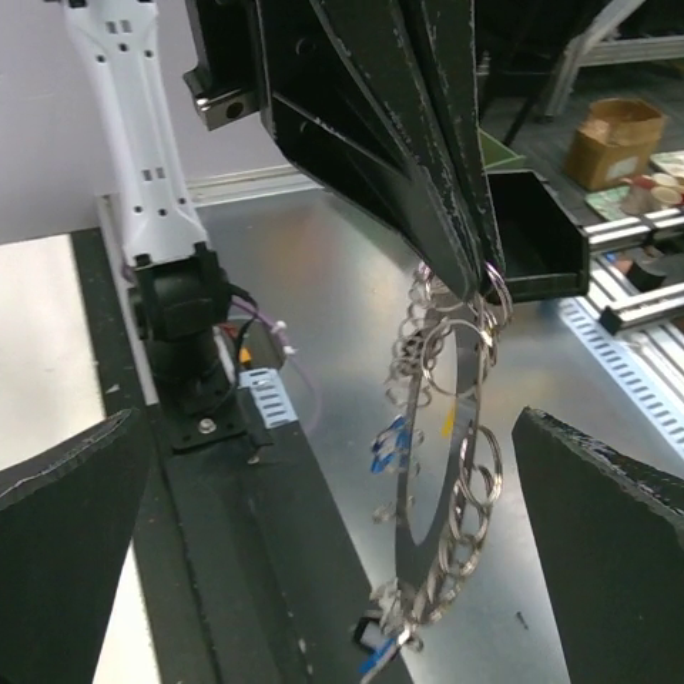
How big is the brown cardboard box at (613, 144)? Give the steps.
True size ≈ 38.8 cm
Edge pixels: (592, 190), (635, 99)
Size in the image = sqrt((635 - 592)^2 + (190 - 99)^2) = 101 px
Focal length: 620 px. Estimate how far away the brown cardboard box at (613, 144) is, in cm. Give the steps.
Depth = focal length * true size / size in the image = 620 * 38.8 / 101 = 238.2 cm
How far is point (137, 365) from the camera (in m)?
0.610
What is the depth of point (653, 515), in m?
0.085
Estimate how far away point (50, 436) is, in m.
0.545
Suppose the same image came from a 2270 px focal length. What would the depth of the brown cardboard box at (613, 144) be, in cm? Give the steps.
Depth = focal length * true size / size in the image = 2270 * 38.8 / 101 = 872.0 cm
